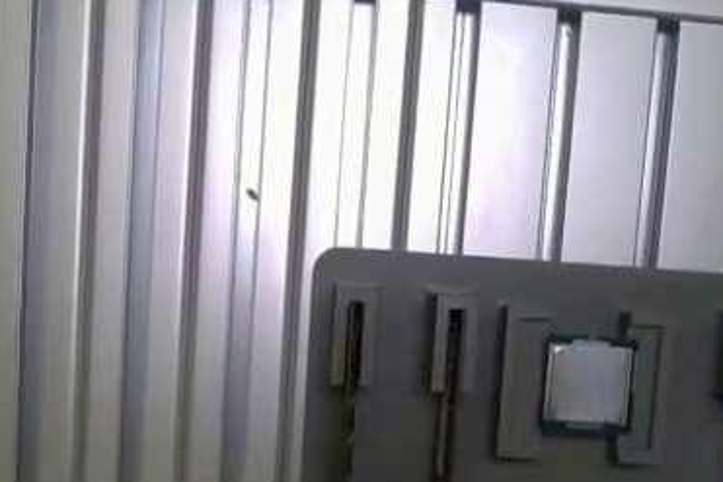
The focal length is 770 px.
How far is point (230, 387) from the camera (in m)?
0.302
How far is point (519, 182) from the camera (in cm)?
30.0
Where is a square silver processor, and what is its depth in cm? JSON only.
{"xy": [589, 369], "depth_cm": 28.9}
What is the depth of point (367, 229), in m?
0.299
